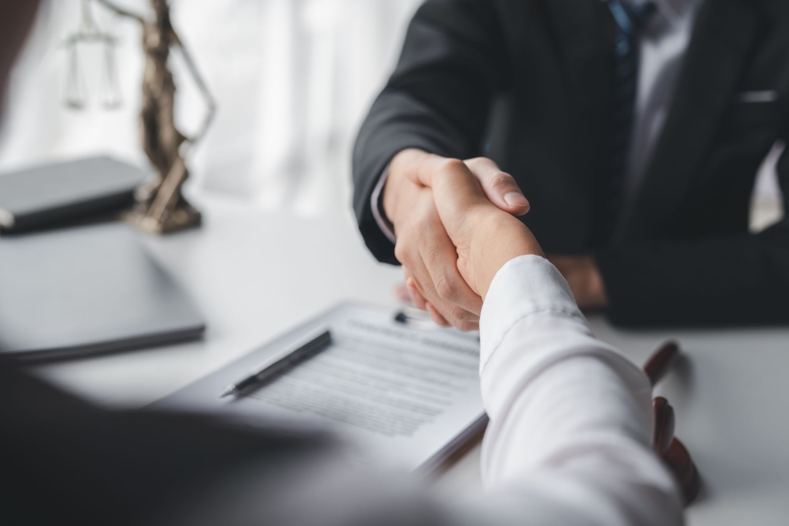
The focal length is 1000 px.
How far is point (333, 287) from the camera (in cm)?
113.4
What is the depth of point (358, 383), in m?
0.896
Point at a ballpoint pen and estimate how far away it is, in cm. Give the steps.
Location: (278, 364)
Edge pixels: (219, 397), (331, 335)
Apparent size = sqrt((331 - 219)^2 + (397 - 335)^2) = 128 px
Real size ≈ 11.7 cm
Distance from the camera = focal length * real size / apparent size = 1000 * 11.7 / 128 = 91.4 cm
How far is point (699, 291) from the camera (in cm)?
106.1
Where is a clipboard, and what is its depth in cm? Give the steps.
Location: (361, 388)
Edge pixels: (148, 407), (480, 395)
Apparent size = sqrt((480 - 148)^2 + (407 - 395)^2) = 332 px
Real size ≈ 29.2 cm
Distance from the camera = focal length * real size / apparent size = 1000 * 29.2 / 332 = 88.0 cm
